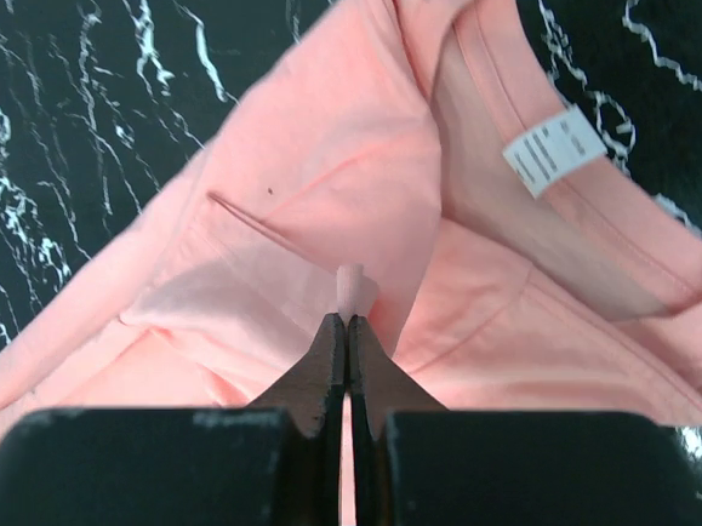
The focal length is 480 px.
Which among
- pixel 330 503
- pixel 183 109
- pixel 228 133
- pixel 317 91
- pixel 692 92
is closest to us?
pixel 330 503

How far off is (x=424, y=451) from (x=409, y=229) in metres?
0.192

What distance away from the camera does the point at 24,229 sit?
40.5 centimetres

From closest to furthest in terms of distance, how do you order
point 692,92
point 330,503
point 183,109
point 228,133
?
point 330,503
point 692,92
point 228,133
point 183,109

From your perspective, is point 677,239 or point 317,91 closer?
point 677,239

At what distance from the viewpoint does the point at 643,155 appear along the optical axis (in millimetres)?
189

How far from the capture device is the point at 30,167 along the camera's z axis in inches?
15.33

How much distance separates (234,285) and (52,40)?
0.253m

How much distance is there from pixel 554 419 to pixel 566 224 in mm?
183

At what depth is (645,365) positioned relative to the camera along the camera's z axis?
0.600 feet

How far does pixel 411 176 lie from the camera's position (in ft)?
0.714

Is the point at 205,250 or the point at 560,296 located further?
the point at 205,250

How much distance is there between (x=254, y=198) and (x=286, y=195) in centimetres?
2.3

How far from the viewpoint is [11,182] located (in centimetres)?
40.6

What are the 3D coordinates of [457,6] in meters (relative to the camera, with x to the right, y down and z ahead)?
(0.044, -0.106, 0.195)

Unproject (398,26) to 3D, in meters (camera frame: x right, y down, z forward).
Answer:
(0.021, -0.103, 0.206)

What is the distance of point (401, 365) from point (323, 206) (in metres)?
0.089

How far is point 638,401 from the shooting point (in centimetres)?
18.8

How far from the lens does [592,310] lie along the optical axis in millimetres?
194

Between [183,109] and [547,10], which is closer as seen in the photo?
[547,10]

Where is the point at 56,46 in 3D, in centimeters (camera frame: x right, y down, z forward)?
(-22.1, -16.2, 35.4)

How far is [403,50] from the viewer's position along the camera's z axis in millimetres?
207

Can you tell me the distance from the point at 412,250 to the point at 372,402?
0.470 feet
